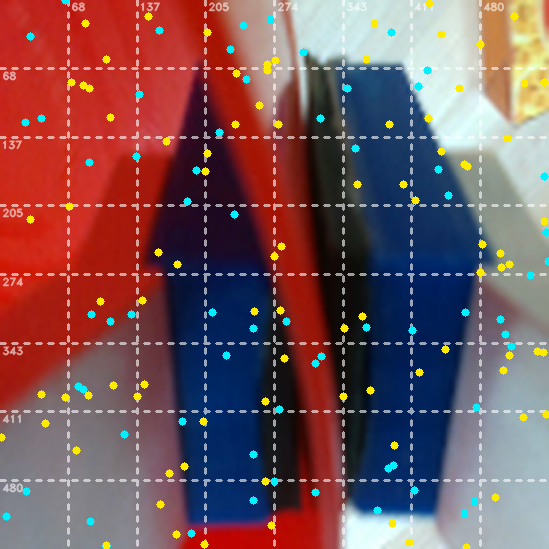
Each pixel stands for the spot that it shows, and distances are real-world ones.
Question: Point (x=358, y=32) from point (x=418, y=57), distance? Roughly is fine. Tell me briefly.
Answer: I'd say 0.03 m.

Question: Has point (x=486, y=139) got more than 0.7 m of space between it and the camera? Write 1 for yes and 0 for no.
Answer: 0

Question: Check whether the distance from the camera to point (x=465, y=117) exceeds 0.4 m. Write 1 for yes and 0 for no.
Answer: 0

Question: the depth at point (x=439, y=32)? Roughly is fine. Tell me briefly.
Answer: Looks like 0.28 m.

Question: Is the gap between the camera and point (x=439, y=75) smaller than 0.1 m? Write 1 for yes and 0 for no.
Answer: 0

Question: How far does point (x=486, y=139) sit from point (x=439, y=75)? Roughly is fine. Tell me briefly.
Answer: Around 0.04 m.

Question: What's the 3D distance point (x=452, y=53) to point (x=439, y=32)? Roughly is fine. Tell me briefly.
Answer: Straight line: 0.01 m.

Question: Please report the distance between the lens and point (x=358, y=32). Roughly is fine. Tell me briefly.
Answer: It's about 0.27 m away.

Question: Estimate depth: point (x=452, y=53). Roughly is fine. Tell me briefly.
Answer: I'd say 0.28 m.

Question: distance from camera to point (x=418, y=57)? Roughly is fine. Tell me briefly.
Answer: The camera is 0.28 m from point (x=418, y=57).

